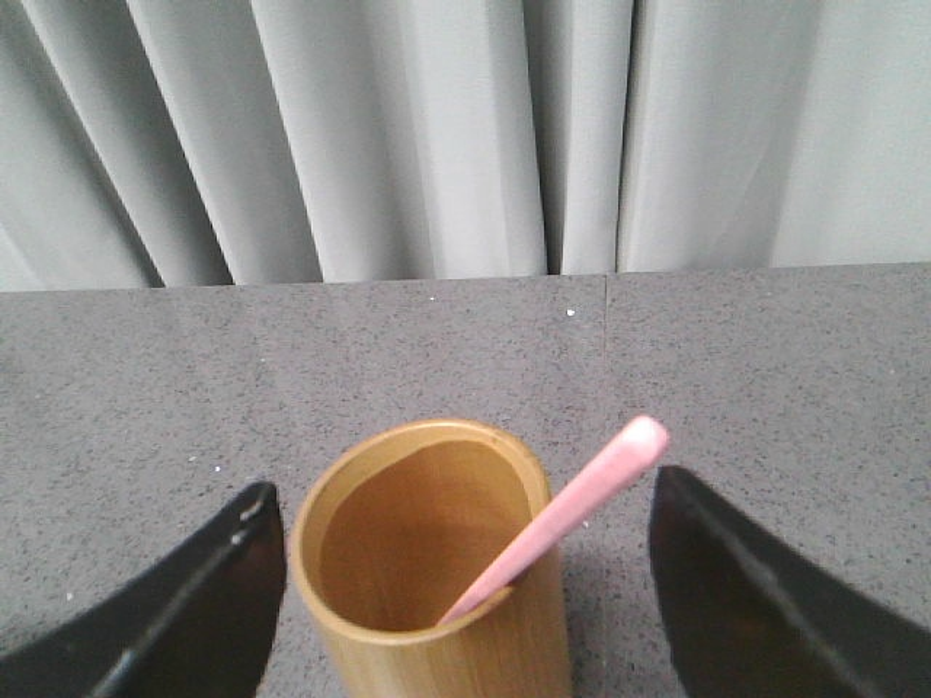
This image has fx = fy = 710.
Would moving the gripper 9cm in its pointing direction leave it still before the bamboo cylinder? yep
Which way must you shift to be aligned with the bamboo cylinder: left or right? left
